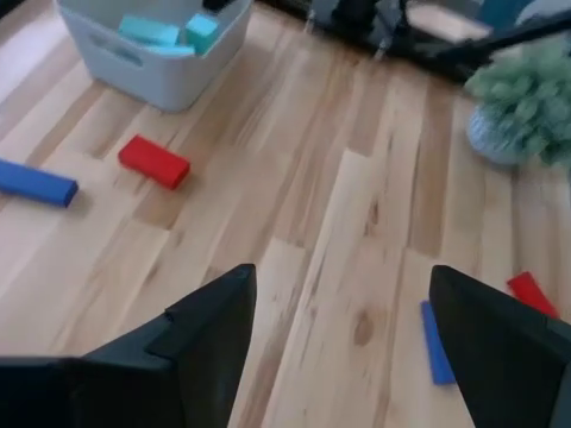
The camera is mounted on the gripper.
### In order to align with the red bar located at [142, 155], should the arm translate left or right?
Left!

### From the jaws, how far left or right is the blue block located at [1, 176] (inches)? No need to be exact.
11 in to the left or so.

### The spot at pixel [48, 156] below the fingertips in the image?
No.

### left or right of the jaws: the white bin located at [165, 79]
It's left for the white bin located at [165, 79].

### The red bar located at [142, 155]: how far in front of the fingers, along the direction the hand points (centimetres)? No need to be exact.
Around 27 cm forward.

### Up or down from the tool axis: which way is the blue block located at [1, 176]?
Move the gripper down.

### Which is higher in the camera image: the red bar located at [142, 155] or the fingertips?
In the camera image, the red bar located at [142, 155] appears higher than the fingertips.

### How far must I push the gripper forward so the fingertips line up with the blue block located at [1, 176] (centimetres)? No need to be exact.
22 cm forward.

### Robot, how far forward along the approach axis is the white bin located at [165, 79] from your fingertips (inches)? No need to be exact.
Estimated 12 in.

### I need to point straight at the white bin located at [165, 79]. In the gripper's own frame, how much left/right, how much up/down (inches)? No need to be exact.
Move 6 in to the left and 2 in up.

